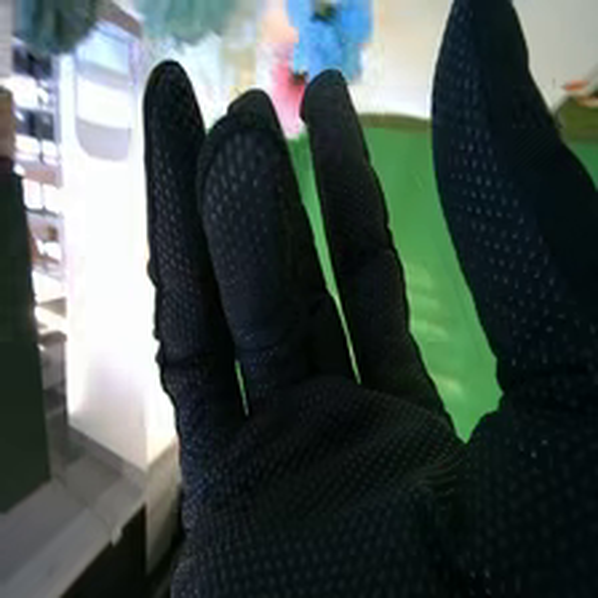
point [33, 36] or point [36, 399] nearer to camera point [33, 36]
How far back from the lens is the pink flower located at [286, 92]? ~216 mm
Would you say point [196, 30] sits under 180 mm away from the camera? yep
how far point [1, 367] from the pink flower located at [286, 92] ~674 mm
